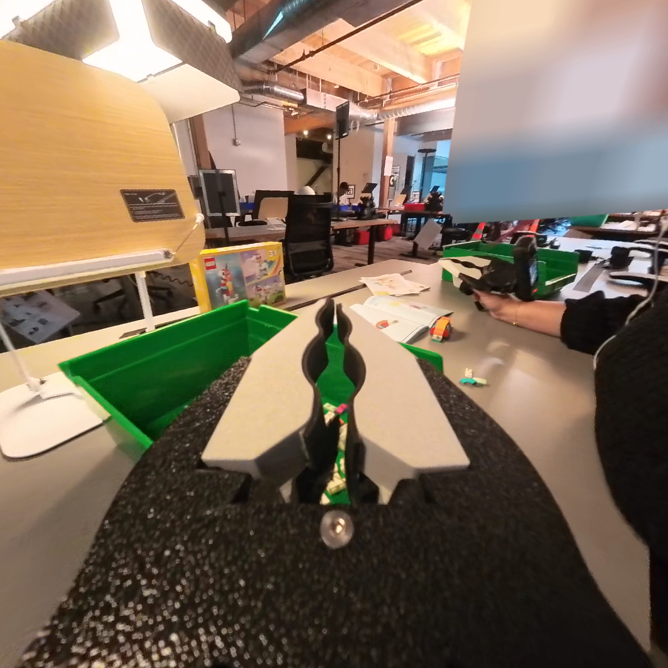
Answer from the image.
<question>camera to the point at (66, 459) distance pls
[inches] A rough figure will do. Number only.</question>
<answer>11</answer>
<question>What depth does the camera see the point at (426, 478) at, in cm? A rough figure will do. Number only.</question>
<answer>6</answer>
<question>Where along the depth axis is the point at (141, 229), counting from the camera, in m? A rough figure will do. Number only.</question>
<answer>0.37</answer>
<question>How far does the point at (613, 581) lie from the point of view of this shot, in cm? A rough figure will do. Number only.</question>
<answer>19</answer>
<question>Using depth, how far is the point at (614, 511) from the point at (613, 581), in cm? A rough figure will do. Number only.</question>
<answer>7</answer>
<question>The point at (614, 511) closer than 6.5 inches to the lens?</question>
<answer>no</answer>
